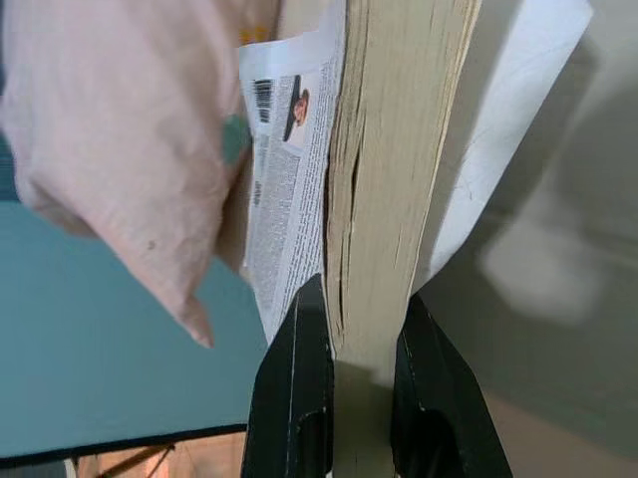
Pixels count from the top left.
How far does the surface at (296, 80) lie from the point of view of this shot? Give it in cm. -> roughly 17.2 cm
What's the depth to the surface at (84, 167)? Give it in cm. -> roughly 26.0 cm
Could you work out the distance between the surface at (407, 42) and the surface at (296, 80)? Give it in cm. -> roughly 11.9 cm
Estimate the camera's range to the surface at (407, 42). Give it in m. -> roughly 0.061 m
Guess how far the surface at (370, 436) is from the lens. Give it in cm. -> roughly 7.7 cm
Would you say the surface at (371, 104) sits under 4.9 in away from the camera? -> yes
